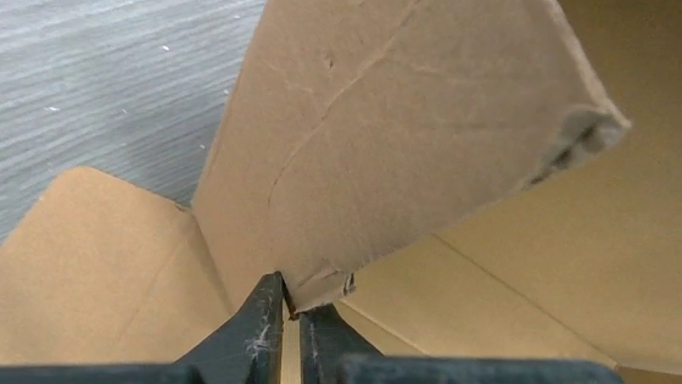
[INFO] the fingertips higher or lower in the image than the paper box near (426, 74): Lower.
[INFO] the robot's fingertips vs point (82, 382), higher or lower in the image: Higher.
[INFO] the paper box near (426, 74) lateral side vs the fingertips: Right.
